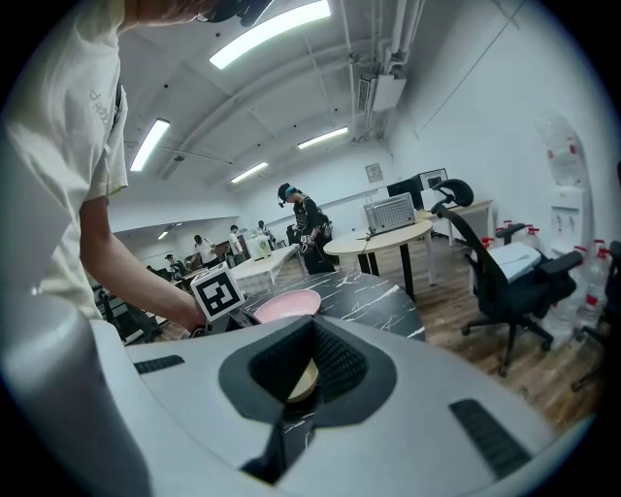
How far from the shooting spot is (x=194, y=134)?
6.613 ft

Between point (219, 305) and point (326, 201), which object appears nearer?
point (219, 305)

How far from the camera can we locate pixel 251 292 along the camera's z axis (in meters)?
1.133

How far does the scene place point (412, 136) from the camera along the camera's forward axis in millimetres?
2233

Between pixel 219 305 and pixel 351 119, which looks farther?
pixel 351 119

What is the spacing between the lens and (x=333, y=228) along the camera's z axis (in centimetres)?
485.4

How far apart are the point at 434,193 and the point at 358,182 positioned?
3340 mm

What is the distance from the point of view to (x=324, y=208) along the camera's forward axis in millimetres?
4731

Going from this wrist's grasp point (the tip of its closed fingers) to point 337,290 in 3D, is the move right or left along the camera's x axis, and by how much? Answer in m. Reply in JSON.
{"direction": "right", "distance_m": 0.106}

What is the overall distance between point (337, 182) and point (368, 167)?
108.8 centimetres

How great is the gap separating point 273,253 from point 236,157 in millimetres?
3480

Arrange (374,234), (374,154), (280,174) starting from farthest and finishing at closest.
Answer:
(280,174) > (374,154) > (374,234)

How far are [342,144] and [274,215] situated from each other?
3.327 meters

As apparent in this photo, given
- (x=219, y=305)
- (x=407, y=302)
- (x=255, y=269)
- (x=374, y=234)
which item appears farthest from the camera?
(x=255, y=269)

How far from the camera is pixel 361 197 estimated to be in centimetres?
436.6

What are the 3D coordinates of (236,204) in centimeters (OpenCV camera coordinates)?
(-299.6, -166.7, 531.5)

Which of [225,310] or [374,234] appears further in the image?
[374,234]

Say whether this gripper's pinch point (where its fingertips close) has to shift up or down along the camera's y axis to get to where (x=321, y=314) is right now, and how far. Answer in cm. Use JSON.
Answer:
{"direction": "down", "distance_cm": 16.1}

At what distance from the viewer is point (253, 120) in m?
2.437

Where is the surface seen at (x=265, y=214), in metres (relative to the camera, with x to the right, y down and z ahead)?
(-1.731, -1.204, 5.243)

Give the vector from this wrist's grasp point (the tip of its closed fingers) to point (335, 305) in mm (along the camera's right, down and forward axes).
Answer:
(84, 142, 356)

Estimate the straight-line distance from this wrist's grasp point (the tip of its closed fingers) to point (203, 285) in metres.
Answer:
0.175

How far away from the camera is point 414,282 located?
1.523 m

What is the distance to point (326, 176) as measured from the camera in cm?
439.9

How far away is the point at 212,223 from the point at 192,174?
195.7 cm

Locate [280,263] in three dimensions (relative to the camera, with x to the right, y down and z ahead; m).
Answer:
(-0.288, 0.159, 1.336)

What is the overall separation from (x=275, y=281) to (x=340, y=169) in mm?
4323
